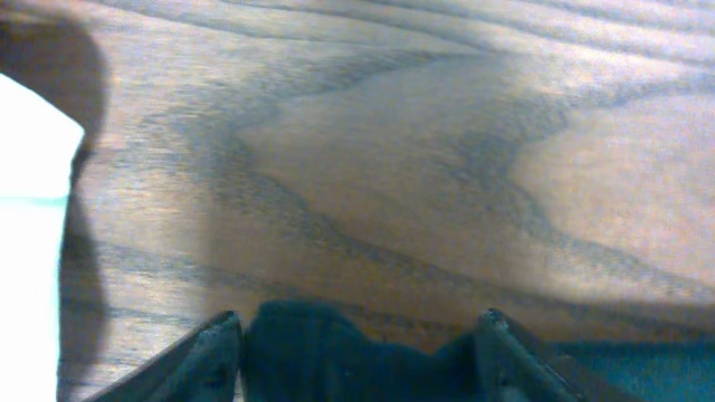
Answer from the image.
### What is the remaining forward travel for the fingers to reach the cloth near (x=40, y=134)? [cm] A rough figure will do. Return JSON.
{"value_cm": 2}

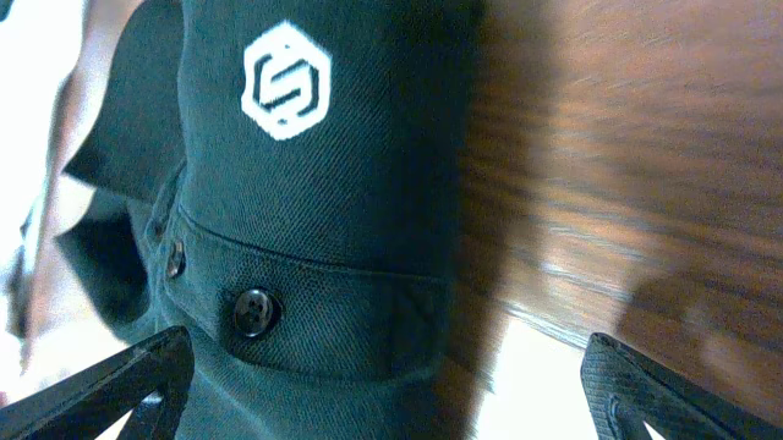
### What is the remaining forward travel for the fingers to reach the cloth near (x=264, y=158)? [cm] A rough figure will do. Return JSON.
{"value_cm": 3}

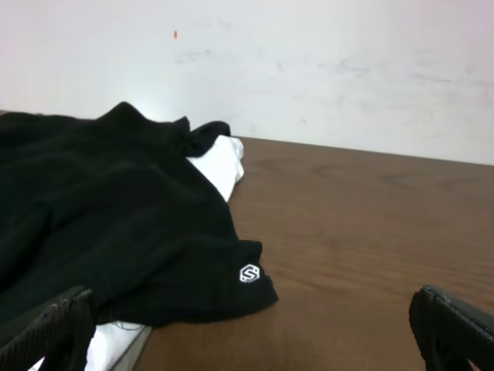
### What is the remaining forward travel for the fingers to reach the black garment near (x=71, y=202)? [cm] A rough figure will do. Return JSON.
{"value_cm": 19}

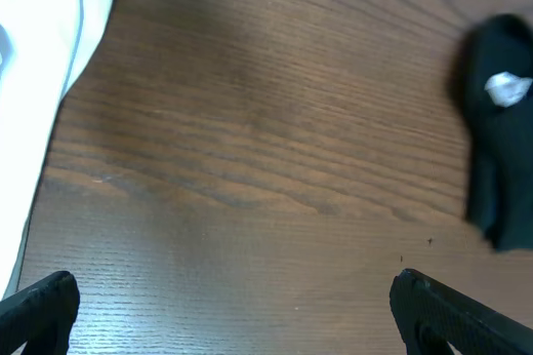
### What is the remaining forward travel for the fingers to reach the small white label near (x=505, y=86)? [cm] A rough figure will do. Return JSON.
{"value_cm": 27}

